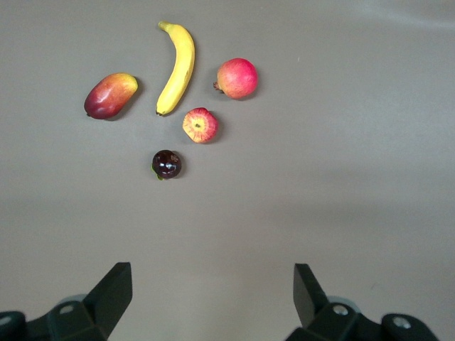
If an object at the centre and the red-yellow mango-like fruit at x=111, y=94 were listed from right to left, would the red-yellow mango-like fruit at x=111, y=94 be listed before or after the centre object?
after
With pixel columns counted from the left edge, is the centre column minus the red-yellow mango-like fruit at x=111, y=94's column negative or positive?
positive
